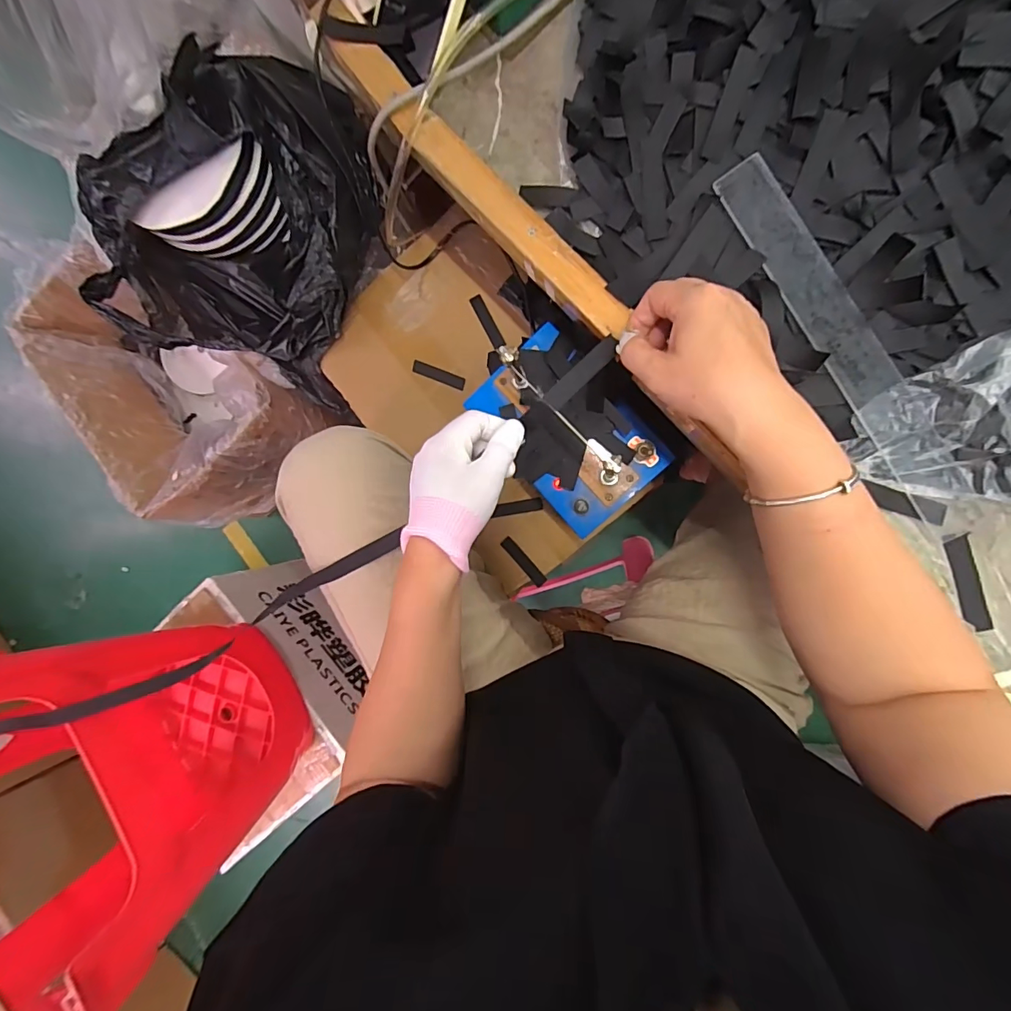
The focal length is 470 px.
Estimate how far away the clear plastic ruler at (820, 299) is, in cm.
33.4
